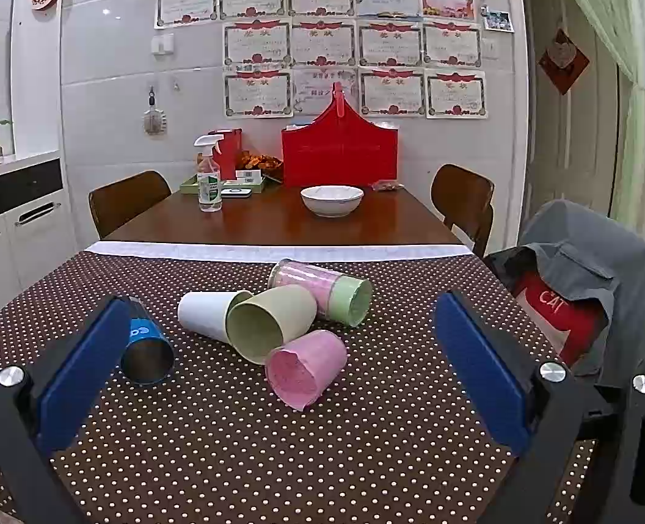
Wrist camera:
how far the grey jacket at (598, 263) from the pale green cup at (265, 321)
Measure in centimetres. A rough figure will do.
around 65 cm

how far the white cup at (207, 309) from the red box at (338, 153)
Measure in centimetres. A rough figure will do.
around 96 cm

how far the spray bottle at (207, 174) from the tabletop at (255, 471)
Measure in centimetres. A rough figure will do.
around 86 cm

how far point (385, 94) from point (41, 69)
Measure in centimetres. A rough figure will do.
around 161 cm

